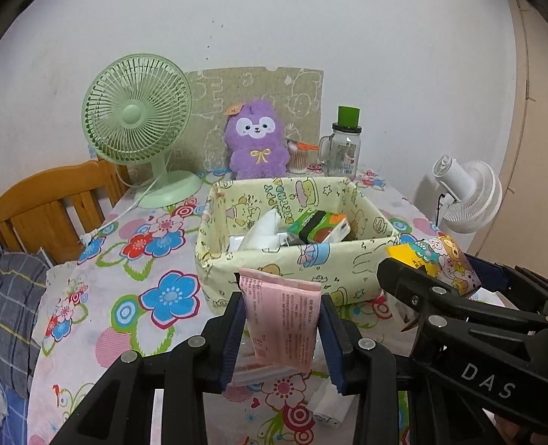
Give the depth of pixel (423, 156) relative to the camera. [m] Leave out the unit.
0.695
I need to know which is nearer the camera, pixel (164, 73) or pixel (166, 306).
pixel (166, 306)
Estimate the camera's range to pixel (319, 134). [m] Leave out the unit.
0.611
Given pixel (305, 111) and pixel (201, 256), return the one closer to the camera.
pixel (201, 256)
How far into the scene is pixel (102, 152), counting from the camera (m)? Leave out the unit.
0.329
